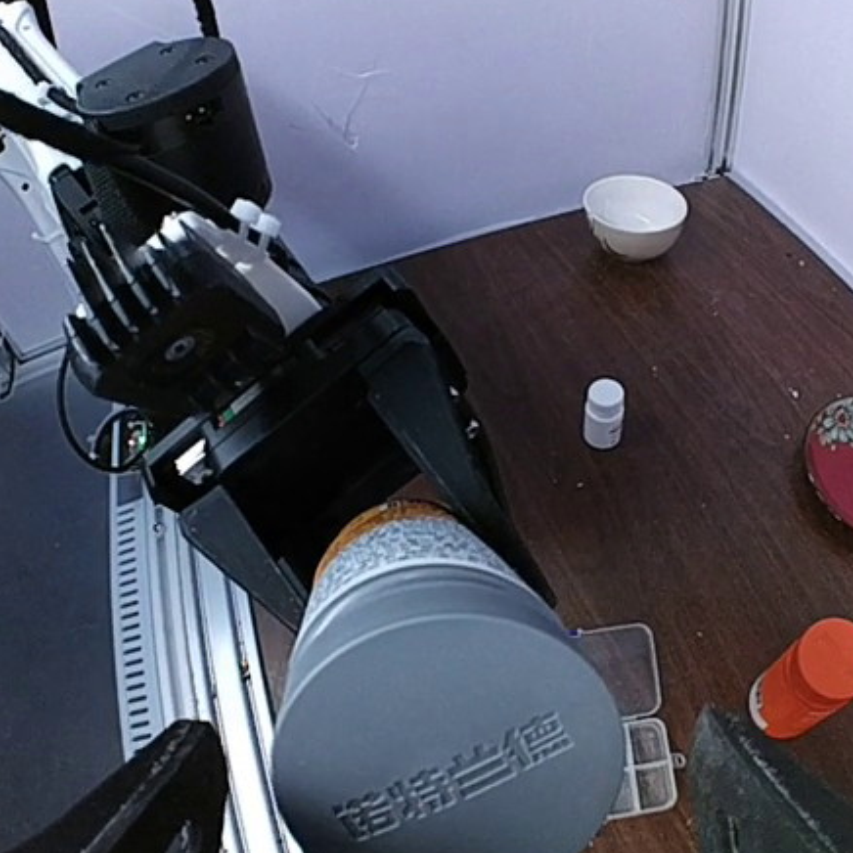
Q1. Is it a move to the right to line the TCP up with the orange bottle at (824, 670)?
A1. Yes

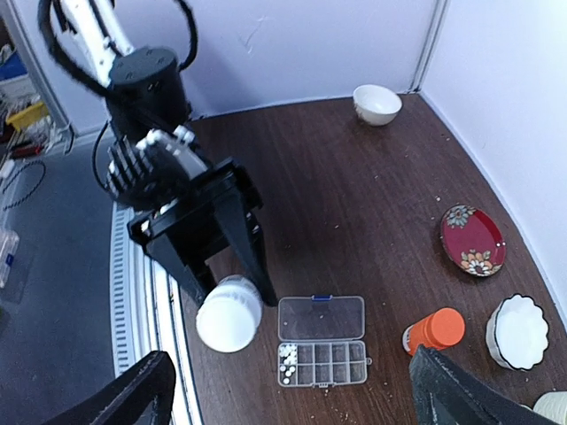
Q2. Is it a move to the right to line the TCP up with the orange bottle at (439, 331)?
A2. Yes

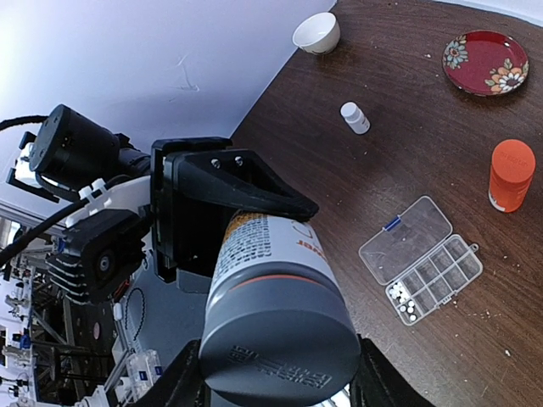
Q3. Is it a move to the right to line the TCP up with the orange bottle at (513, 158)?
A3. Yes

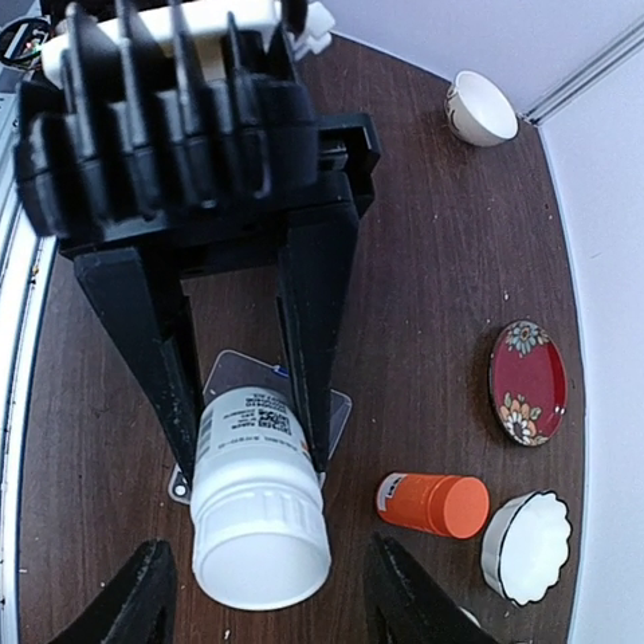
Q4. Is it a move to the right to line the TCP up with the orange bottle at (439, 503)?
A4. Yes

